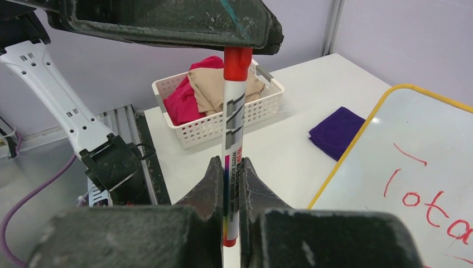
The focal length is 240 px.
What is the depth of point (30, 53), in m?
0.362
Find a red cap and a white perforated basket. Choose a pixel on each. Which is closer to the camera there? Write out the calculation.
Red cap: at (237, 55), depth: about 9.4 cm
White perforated basket: at (201, 130), depth: about 56.6 cm
Compare the depths: 9.4 < 56.6
Closer: red cap
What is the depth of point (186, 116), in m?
0.589
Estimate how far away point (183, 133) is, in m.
0.547
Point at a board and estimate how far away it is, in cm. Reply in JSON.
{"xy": [401, 175], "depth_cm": 31.6}
